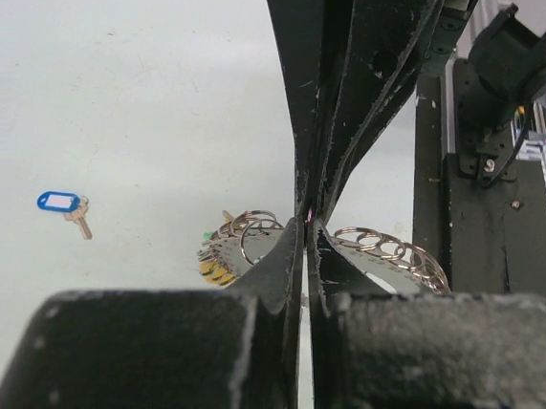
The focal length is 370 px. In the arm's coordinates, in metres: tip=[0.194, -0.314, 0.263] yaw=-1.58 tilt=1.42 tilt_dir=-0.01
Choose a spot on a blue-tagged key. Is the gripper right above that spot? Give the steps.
Blue-tagged key: at (52, 201)
Where the gripper would land: (304, 332)
Gap right in the picture ≈ -0.290 m
Gap up in the picture ≈ 0.138 m
Picture right, in the arm's axes = (cos(yaw), sin(yaw)) = (cos(-1.58), sin(-1.58)) = (-0.009, -1.000)
Picture up, in the arm's axes = (-sin(yaw), cos(yaw)) = (1.000, -0.009)
Move = gap right × picture right + gap up × picture up = -0.290 × (-0.009, -1.000) + 0.138 × (1.000, -0.009) = (0.141, 0.289) m
Goal = tip + move = (0.194, -0.314) + (0.141, 0.289) = (0.335, -0.025) m
Distance to move = √(0.141² + 0.289²) = 0.322 m
Lined up (within 0.02 m)? 0.322 ≥ 0.02, so no
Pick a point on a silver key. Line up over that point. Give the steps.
Silver key: at (77, 217)
Where the gripper would land: (304, 332)
Gap right in the picture ≈ -0.256 m
Gap up in the picture ≈ 0.120 m
Picture right, in the arm's axes = (cos(yaw), sin(yaw)) = (cos(-1.58), sin(-1.58)) = (-0.009, -1.000)
Picture up, in the arm's axes = (-sin(yaw), cos(yaw)) = (1.000, -0.009)
Move = gap right × picture right + gap up × picture up = -0.256 × (-0.009, -1.000) + 0.120 × (1.000, -0.009) = (0.122, 0.255) m
Goal = tip + move = (0.194, -0.314) + (0.122, 0.255) = (0.316, -0.059) m
Distance to move = √(0.122² + 0.255²) = 0.283 m
Already lined up (within 0.02 m)? 0.283 ≥ 0.02, so no
